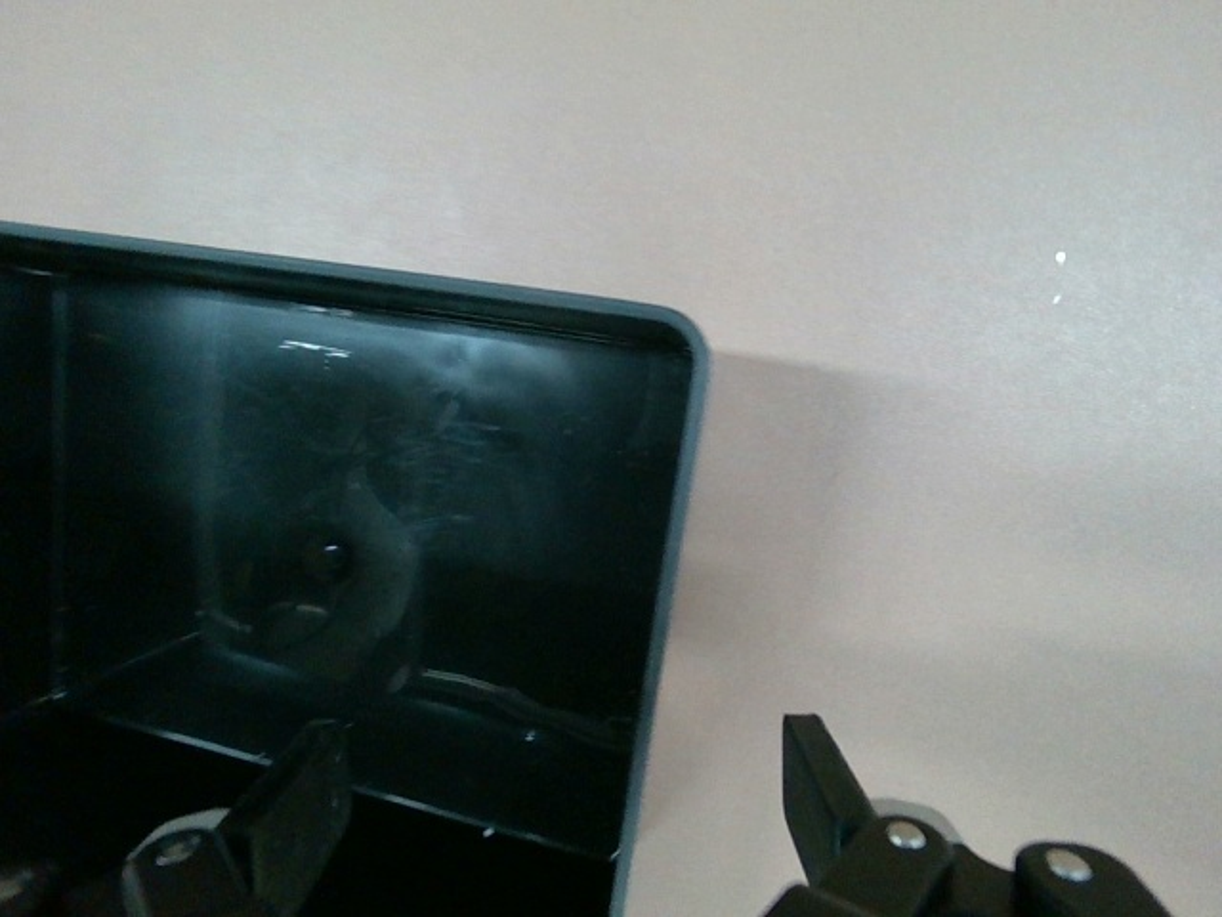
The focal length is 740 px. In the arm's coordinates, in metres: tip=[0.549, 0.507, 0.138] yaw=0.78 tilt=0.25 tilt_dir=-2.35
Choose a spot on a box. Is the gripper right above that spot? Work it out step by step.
Box: at (379, 501)
Going straight down, the gripper lands at: (668, 571)
Error right in the picture ≈ -0.127 m
Error up in the picture ≈ 0.024 m
Picture right, in the arm's axes = (cos(yaw), sin(yaw)) = (cos(0.78), sin(0.78)) = (0.711, 0.703)
Picture up, in the arm's axes = (-sin(yaw), cos(yaw)) = (-0.703, 0.711)
Move = error right × picture right + error up × picture up = -0.127 × (0.711, 0.703) + 0.024 × (-0.703, 0.711) = (-0.107, -0.072) m
New position = tip + move = (0.549, 0.507) + (-0.107, -0.072) = (0.442, 0.435) m
Length of the move = √((-0.107)² + (-0.072)²) = 0.129 m
Lined up (within 0.02 m)? 0.129 ≥ 0.02, so no
